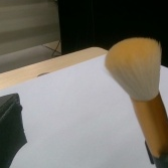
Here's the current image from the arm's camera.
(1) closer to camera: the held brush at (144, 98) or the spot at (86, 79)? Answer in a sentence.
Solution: Between the spot at (86, 79) and the held brush at (144, 98), the nearer to the camera turns out to be the held brush at (144, 98).
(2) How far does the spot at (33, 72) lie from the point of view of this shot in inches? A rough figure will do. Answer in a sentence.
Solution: In camera coordinates, the spot at (33, 72) has a depth of 22 in.
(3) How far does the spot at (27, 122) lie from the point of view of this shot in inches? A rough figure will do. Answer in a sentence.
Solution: The camera is separated from the spot at (27, 122) by 14 in.
